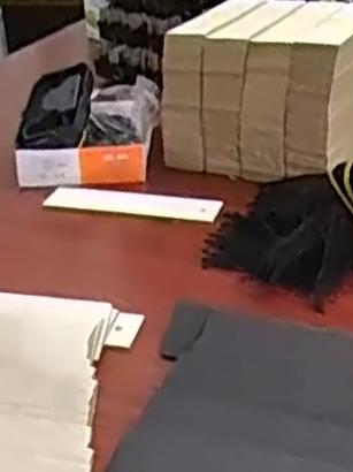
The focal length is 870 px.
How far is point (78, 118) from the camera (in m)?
0.665
